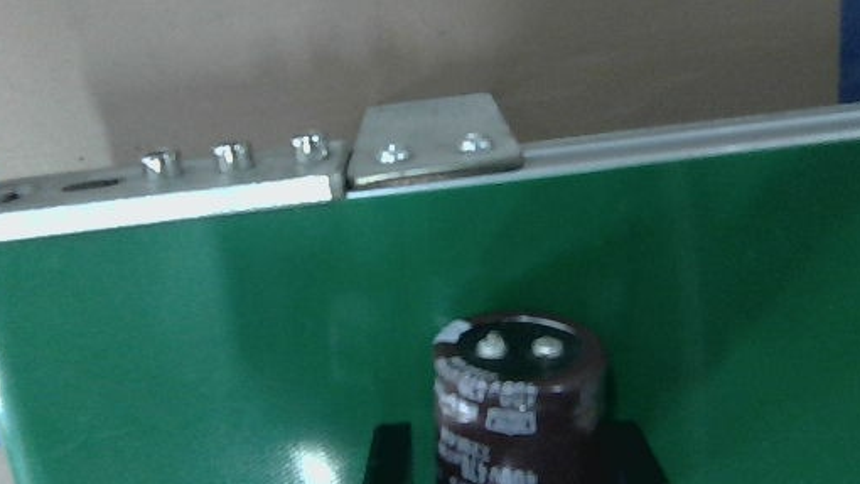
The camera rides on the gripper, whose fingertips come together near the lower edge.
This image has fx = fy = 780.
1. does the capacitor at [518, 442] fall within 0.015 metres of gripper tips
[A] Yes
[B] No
[B] No
